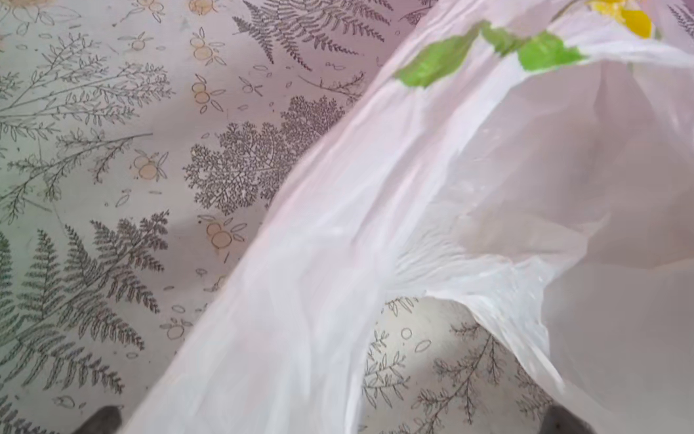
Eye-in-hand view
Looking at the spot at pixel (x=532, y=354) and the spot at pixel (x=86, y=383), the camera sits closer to the spot at pixel (x=86, y=383).
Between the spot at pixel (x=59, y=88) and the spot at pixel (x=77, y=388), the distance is 168 mm.
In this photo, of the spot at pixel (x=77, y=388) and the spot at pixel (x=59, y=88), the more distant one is the spot at pixel (x=59, y=88).
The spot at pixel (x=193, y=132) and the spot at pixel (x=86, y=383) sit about 142 mm from each other.
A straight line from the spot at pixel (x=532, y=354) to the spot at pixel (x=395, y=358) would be 75 mm long.
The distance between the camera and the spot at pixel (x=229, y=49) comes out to 308 mm.
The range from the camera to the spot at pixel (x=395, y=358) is 255 mm.
